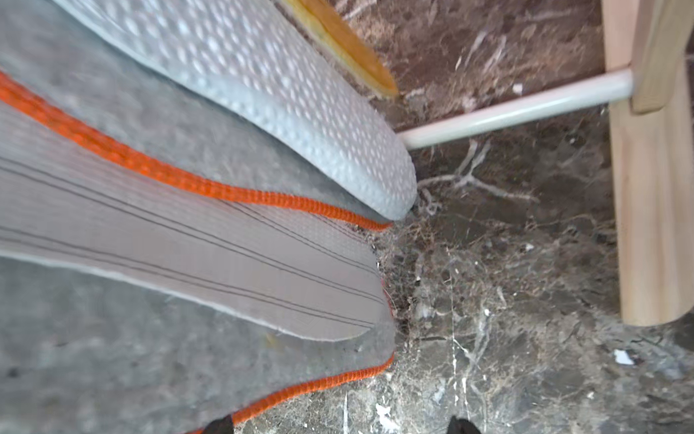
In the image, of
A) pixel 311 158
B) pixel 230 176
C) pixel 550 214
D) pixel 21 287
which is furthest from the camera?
pixel 550 214

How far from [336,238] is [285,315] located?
0.062m

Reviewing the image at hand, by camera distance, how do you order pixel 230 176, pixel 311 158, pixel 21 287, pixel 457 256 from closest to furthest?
pixel 21 287, pixel 230 176, pixel 311 158, pixel 457 256

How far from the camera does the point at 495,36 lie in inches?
9.68

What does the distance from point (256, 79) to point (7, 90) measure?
2.72 inches

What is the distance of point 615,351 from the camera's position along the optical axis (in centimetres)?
17.3

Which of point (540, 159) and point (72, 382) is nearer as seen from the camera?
point (72, 382)

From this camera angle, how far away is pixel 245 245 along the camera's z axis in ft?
0.433

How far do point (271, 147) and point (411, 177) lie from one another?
9.8 centimetres

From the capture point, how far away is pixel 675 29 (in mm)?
128

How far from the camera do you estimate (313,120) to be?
14.5 centimetres

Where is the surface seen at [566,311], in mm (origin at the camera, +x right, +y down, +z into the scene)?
(123, 50, 189)

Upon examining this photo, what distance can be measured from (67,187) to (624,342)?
9.57 inches

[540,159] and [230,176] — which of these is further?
[540,159]

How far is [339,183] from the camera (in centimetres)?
17.0

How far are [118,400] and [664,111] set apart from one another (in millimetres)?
257

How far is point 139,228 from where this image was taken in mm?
101

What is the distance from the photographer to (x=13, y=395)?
0.075 m

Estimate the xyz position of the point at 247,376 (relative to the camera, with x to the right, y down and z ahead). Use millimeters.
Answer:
(-39, 59, 126)

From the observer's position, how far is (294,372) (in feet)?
0.481

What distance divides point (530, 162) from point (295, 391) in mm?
187

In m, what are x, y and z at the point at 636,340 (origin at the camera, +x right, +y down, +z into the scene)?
(0.146, 0.059, 0.170)

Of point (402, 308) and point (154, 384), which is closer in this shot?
point (154, 384)
